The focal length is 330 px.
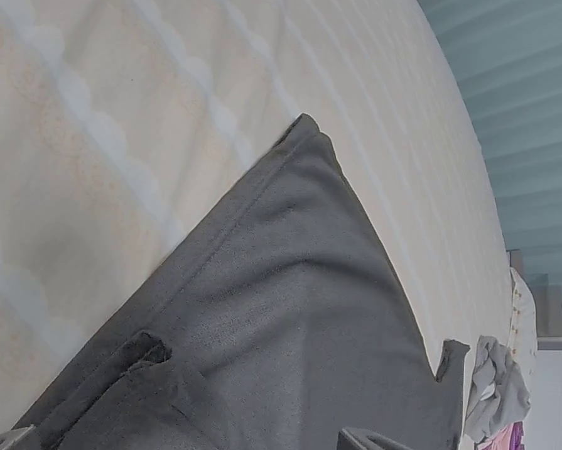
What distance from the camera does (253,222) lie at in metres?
0.199

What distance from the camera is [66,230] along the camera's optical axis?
0.118 meters

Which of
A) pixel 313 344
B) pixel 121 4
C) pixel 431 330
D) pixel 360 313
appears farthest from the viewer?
pixel 431 330

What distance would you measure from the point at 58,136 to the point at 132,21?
9.0 cm

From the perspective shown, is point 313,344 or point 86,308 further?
point 313,344

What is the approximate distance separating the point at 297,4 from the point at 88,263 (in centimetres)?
32.9

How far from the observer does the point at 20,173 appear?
106 millimetres

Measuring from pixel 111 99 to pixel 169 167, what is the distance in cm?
4.6

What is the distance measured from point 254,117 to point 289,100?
5.1cm

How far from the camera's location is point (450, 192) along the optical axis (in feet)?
2.005

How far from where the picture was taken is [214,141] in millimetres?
192

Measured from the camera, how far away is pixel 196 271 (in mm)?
161

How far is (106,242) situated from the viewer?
131 mm

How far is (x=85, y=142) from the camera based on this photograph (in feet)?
0.431

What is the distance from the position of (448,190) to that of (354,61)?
330 mm

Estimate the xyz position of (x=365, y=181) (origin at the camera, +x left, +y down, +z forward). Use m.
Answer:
(-0.083, -0.043, 0.332)

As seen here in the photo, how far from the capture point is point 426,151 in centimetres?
52.9

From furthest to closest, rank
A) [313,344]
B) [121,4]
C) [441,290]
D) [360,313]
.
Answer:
[441,290]
[360,313]
[313,344]
[121,4]

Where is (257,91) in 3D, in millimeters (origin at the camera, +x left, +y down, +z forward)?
(13, -96, 232)

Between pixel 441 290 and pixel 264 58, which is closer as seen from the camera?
pixel 264 58

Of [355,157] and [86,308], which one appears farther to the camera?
[355,157]

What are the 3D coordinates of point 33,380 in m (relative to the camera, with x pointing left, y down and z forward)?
(0.095, 0.060, 0.093)

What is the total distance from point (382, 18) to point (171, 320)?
2.084 ft
